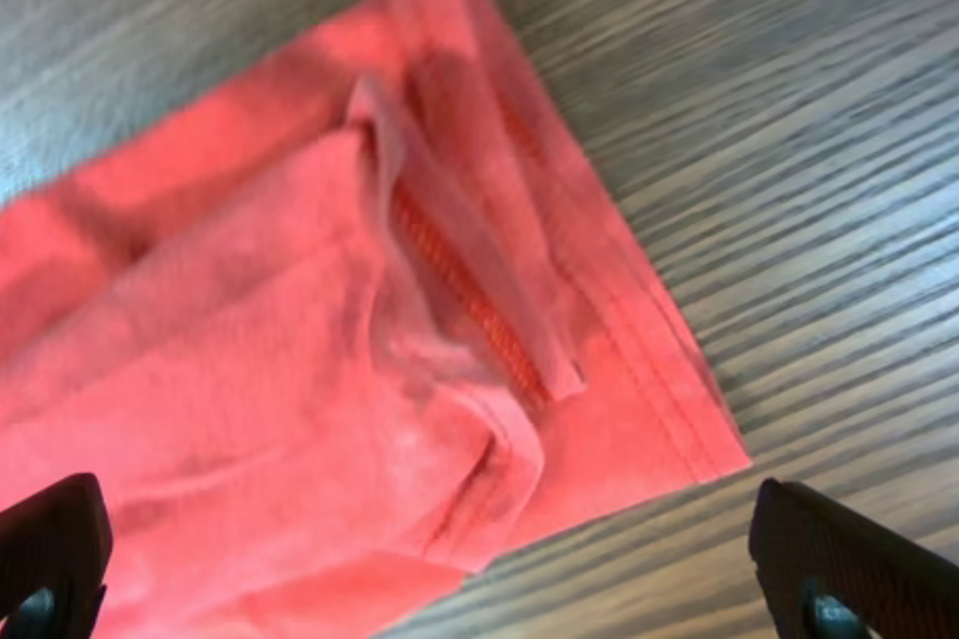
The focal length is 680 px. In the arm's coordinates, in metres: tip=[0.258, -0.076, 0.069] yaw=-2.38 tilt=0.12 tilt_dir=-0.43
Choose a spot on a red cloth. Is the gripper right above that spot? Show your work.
Red cloth: pixel (318, 320)
Spot straight below the gripper: (458, 317)
Error right in the picture ≈ -0.032 m
Error up in the picture ≈ 0.000 m
Picture right, in the arm's axes = (cos(yaw), sin(yaw)) = (cos(-2.38), sin(-2.38)) = (-0.724, -0.690)
Picture up, in the arm's axes = (-sin(yaw), cos(yaw)) = (0.690, -0.724)
Move = error right · picture right + error up · picture up = -0.032 · (-0.724, -0.690) + 0.000 · (0.690, -0.724) = (0.023, 0.022) m
Target = tip + move = (0.258, -0.076) + (0.023, 0.022) = (0.281, -0.054) m
Length of the move = √(0.023² + 0.022²) = 0.032 m
Lined up (within 0.02 m)? 0.032 ≥ 0.02, so no
